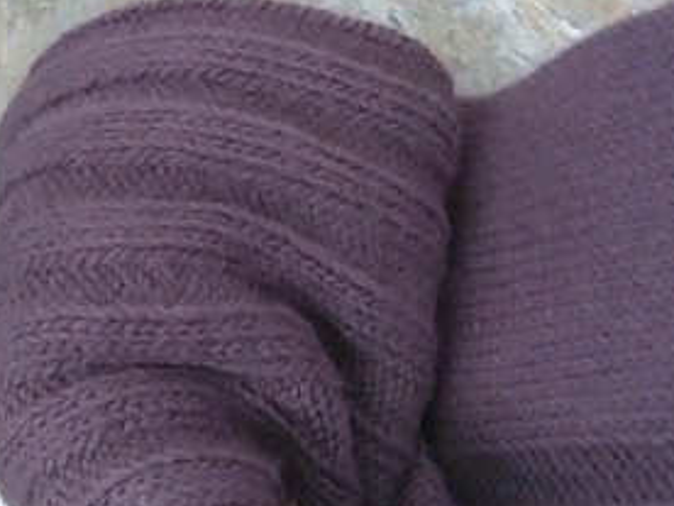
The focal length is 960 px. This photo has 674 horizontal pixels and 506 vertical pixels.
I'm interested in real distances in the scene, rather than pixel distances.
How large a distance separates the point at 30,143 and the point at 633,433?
69mm

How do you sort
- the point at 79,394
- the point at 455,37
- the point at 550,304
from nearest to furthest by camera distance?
1. the point at 79,394
2. the point at 550,304
3. the point at 455,37

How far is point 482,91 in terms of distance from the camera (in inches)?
5.00

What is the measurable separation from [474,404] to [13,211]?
0.056m

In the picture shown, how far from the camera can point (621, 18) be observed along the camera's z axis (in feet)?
0.392

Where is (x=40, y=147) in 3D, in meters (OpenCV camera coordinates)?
(-0.032, -0.011, 0.100)

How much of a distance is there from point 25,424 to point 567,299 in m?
0.060

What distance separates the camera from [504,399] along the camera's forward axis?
11.0cm

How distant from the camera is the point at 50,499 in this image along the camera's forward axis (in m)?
0.085

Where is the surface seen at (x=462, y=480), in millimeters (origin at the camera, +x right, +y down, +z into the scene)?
(14, 25, 111)

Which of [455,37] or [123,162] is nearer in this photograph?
[123,162]

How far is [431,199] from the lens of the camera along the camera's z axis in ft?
0.359

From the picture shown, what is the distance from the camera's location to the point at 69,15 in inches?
7.32

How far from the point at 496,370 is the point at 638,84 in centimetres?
3.5

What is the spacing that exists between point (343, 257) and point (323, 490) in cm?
2.4

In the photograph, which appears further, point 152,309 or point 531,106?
point 531,106

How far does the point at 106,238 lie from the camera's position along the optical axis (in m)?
0.094

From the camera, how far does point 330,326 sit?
0.102 metres

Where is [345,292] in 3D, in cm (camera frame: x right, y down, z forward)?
(0.1, 0.4, 10.2)

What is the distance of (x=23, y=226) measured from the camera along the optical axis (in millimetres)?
97

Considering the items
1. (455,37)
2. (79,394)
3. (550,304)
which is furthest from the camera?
(455,37)
